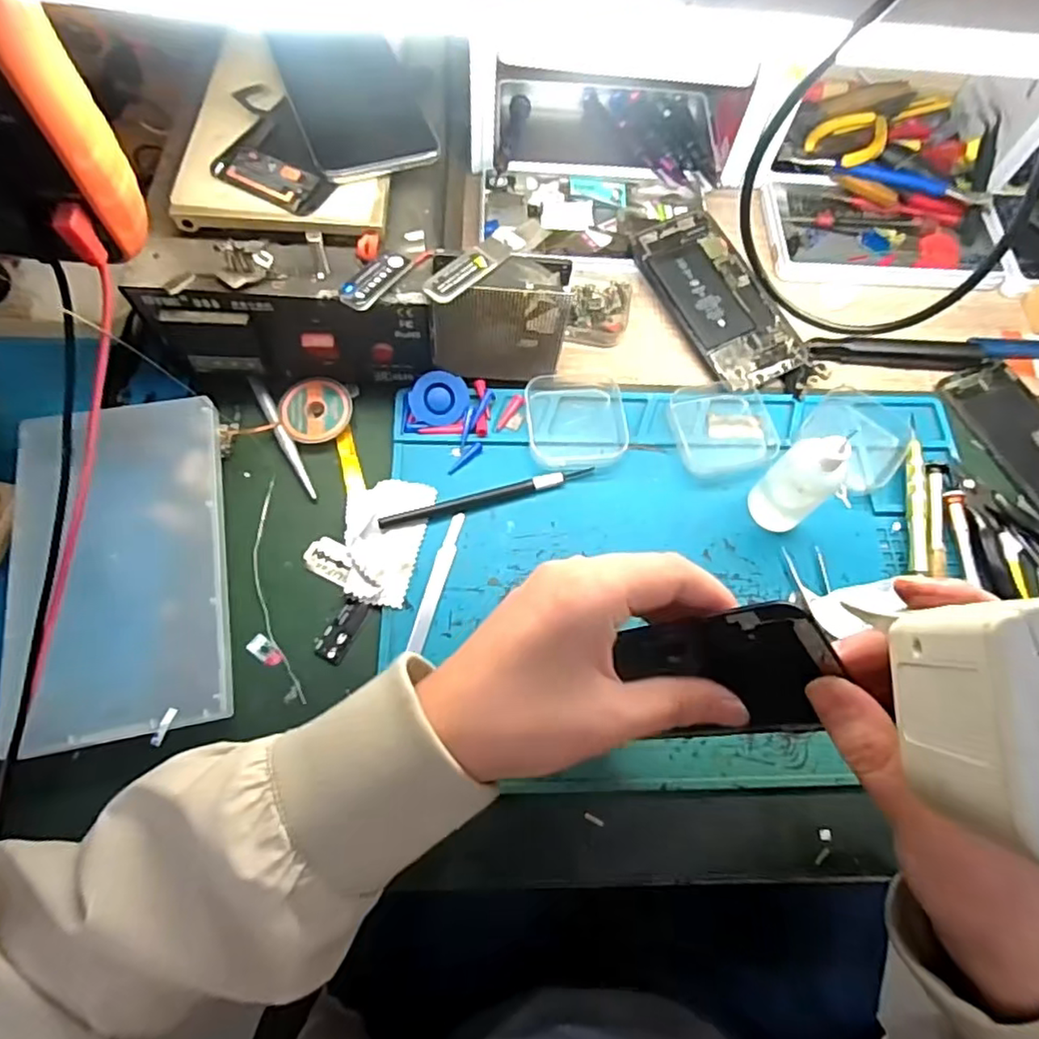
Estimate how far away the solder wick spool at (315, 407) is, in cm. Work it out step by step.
Edge pixels: (278, 411), (352, 411)
True span parallel to the image plane ≈ 4.8 cm
Apparent span = 352 - 278 = 74 px
Focal length ≈ 620 px
Distance from the camera = focal length * true span / apparent span = 620 * 4.8 / 74 = 40.2 cm
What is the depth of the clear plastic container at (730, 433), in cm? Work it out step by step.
Edge pixels: (671, 432), (777, 432)
True span parallel to the image plane ≈ 7.0 cm
Apparent span = 777 - 671 = 106 px
Distance from the camera = focal length * true span / apparent span = 620 * 7.0 / 106 = 40.9 cm
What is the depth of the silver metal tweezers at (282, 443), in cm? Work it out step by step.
Edge pixels: (251, 375), (316, 502)
True span parallel to the image plane ≈ 9.0 cm
Apparent span = sqrt((316 - 251)^2 + (502 - 375)^2) = 143 px
Distance from the camera = focal length * true span / apparent span = 620 * 9.0 / 143 = 39.0 cm
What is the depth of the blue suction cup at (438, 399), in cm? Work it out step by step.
Edge pixels: (407, 399), (470, 399)
True span parallel to the image plane ≈ 4.1 cm
Apparent span = 470 - 407 = 63 px
Distance from the camera = focal length * true span / apparent span = 620 * 4.1 / 63 = 40.3 cm
